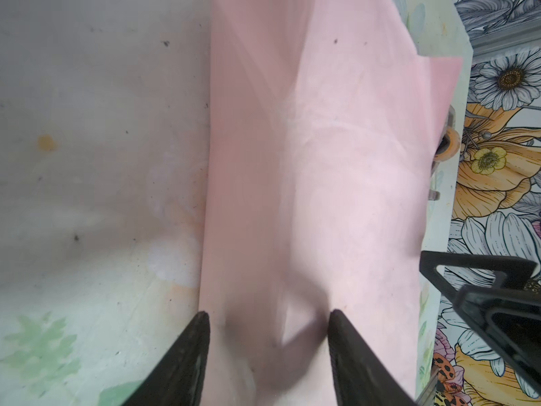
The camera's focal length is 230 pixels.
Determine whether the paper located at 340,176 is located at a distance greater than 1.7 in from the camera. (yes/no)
yes
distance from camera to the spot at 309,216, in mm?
79
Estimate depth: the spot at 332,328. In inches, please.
3.7
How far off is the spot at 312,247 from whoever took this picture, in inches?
3.3
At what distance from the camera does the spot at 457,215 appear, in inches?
22.3
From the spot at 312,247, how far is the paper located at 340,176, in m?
0.027
